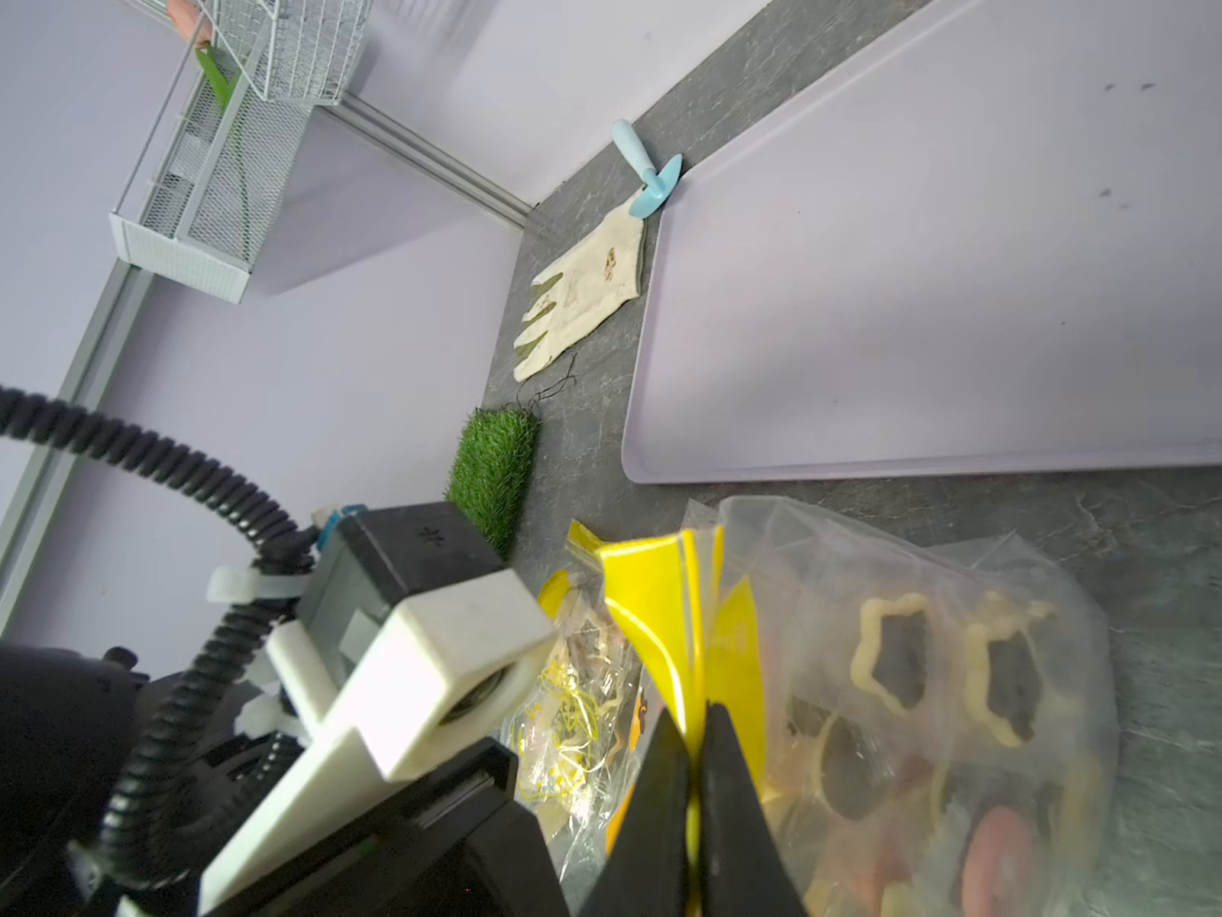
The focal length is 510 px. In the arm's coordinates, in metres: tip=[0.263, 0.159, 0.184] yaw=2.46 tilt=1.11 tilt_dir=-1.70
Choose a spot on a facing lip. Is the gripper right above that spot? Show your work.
Facing lip: pixel (664, 620)
Spot straight below the gripper: (1003, 713)
Error right in the image ~ 0.008 m, ignoring height (the point only appears left of the landing spot because of the viewpoint)
Error up in the image ~ 0.017 m
Image right, in the arm's axes = (cos(yaw), sin(yaw)) = (cos(2.46), sin(2.46)) = (-0.777, 0.630)
Image up, in the arm's axes = (-sin(yaw), cos(yaw)) = (-0.630, -0.777)
Move = error right * image right + error up * image up = 0.008 * (-0.777, 0.630) + 0.017 * (-0.630, -0.777) = (-0.017, -0.008) m
Goal = tip + move = (0.263, 0.159) + (-0.017, -0.008) = (0.246, 0.151) m
Length of the move = sqrt((-0.017)**2 + (-0.008)**2) = 0.019 m
Lined up (within 0.02 m)? 0.019 < 0.02, so yes
